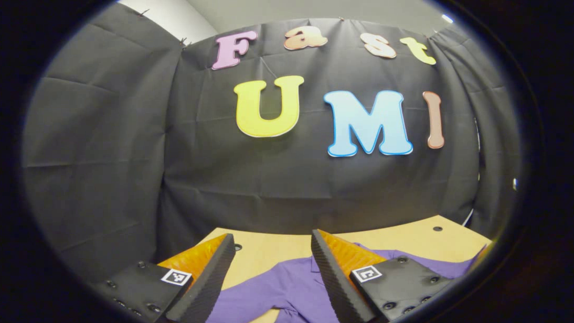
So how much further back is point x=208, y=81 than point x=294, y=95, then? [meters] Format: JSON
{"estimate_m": 0.14}
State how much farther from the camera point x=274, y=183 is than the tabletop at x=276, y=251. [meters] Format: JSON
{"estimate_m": 0.20}
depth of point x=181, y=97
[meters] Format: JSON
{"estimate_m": 0.95}
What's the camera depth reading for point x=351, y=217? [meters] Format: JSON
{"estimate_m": 0.69}
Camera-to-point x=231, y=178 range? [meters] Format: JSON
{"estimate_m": 0.80}
